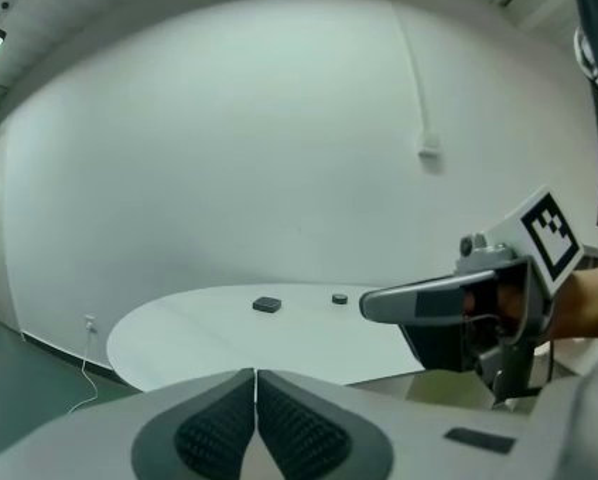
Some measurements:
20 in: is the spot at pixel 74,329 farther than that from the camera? yes
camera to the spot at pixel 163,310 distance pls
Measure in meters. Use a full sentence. In camera coordinates, the spot at pixel 163,310 has a depth of 0.492 m.
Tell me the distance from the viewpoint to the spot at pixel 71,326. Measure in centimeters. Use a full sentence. Seen from the camera, the spot at pixel 71,326 lies at a depth of 86.3 cm.
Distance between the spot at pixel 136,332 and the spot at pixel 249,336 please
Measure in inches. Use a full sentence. Measured in 3D, the distance from the spot at pixel 136,332 to the spot at pixel 249,336 is 10.4 in.
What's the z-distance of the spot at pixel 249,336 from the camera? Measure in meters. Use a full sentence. The range from the camera to the spot at pixel 249,336 is 0.421 m.
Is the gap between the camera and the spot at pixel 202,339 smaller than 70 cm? yes
